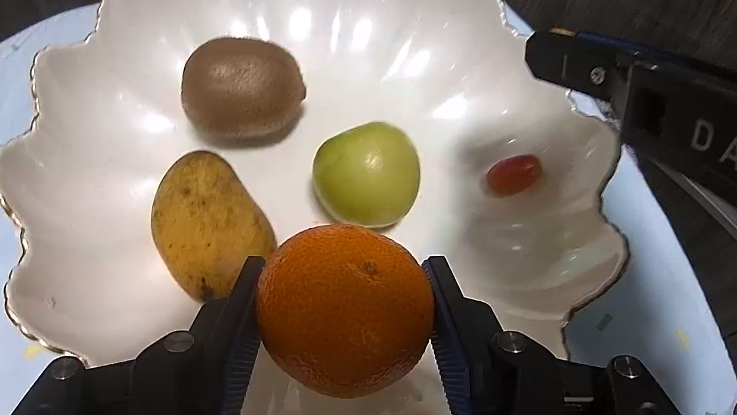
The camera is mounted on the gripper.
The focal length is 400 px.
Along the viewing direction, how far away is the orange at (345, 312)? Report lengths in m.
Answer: Looks like 0.083 m.
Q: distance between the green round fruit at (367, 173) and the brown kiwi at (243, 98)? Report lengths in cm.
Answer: That's roughly 6.9 cm.
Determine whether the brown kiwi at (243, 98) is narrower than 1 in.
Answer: Nope
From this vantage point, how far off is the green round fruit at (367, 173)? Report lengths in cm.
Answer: Somewhere near 16.2 cm.
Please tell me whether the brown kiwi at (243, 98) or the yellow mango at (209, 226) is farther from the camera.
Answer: I think the brown kiwi.
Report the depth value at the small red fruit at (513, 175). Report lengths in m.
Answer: Somewhere near 0.193 m.
